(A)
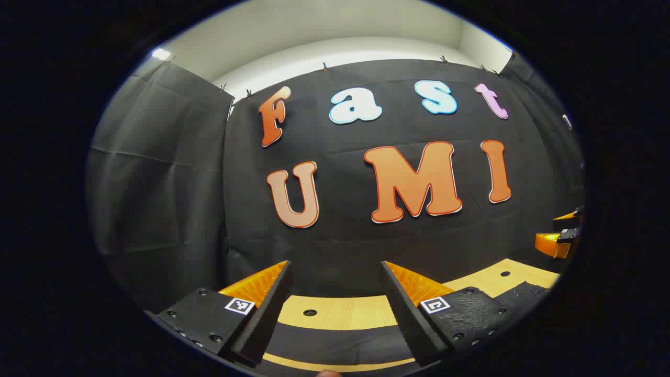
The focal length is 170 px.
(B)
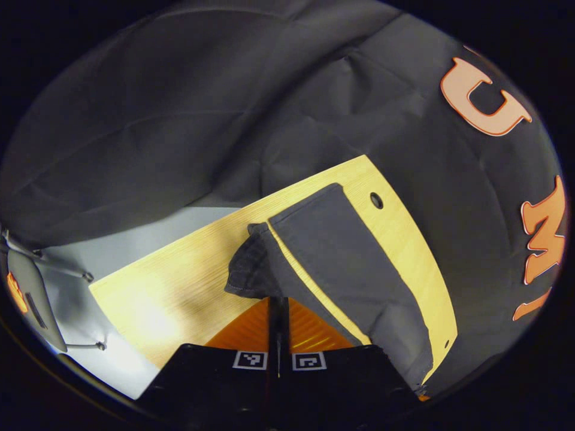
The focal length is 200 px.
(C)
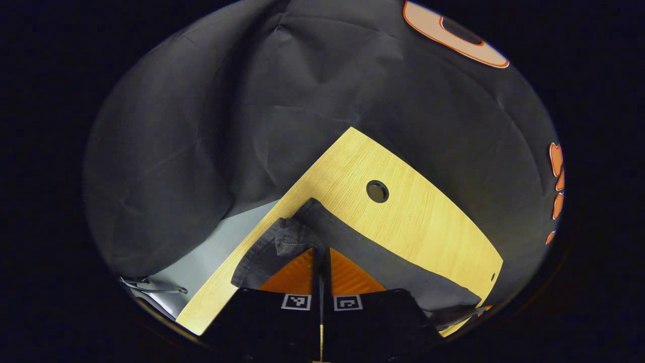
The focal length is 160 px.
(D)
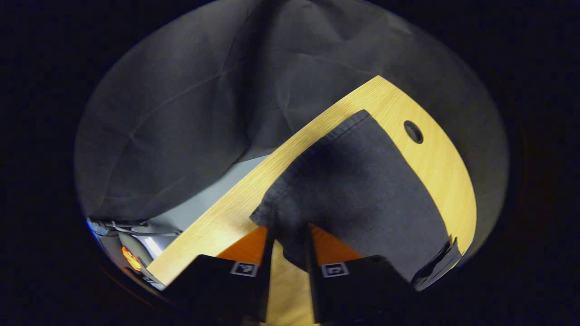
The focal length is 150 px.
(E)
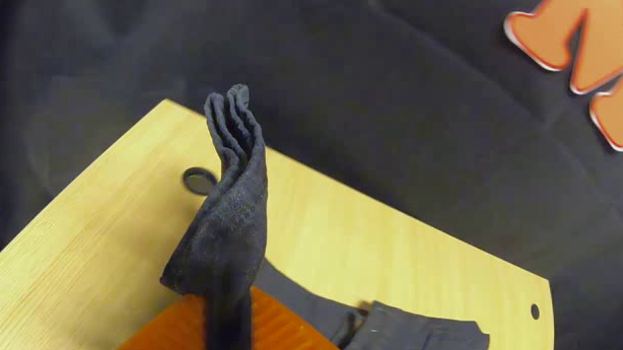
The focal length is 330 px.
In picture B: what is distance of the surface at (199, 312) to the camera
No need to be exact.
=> 188 mm.
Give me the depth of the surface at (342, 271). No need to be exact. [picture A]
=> 659 mm.
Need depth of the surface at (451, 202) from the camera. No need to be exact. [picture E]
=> 585 mm.
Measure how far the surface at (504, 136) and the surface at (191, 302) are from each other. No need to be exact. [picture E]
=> 531 mm.
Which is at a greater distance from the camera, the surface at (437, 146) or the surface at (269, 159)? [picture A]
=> The surface at (269, 159).
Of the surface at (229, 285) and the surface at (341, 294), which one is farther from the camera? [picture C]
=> The surface at (229, 285).
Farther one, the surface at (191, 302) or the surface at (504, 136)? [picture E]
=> The surface at (504, 136).
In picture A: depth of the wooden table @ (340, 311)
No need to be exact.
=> 492 mm.
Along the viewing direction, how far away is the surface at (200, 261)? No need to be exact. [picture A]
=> 533 mm.
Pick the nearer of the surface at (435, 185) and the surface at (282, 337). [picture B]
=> The surface at (282, 337).
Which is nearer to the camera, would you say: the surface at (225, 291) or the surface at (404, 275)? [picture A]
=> The surface at (225, 291).
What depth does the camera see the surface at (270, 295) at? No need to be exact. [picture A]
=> 78 mm.
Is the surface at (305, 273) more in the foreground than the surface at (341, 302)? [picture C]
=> No.
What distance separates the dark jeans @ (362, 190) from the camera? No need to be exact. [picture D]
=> 137 mm.
